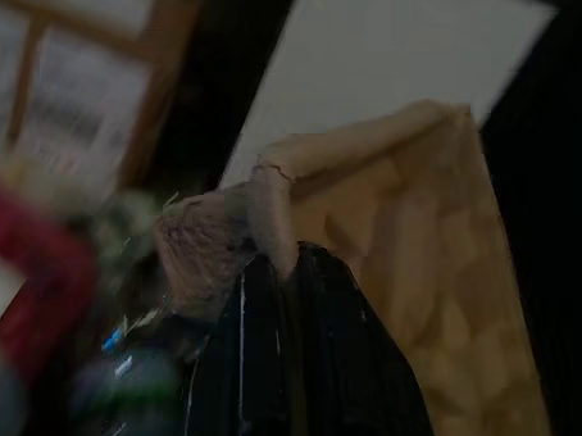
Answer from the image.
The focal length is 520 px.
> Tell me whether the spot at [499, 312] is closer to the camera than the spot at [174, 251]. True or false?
False
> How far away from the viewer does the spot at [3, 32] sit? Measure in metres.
The camera is 0.466 m from the spot at [3, 32].
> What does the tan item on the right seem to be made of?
It looks like crinkled paper or a thin, creased fabric.
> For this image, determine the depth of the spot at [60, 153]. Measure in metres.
It's 0.495 m away.
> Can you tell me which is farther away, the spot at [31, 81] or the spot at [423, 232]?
The spot at [31, 81] sits farther back.
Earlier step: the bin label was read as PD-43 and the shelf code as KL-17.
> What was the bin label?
PD-43
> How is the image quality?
Dark and blurry.
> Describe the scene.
Dark gripper fingers at the bottom centre are up against the folded edge of a crumpled tan item. A blurry clutter of red, green and other coloured things lies to the left, with a brown-edged area holding pale, label-like sheets at the top left. A plain pale surface and very dark areas fill much of the rest.
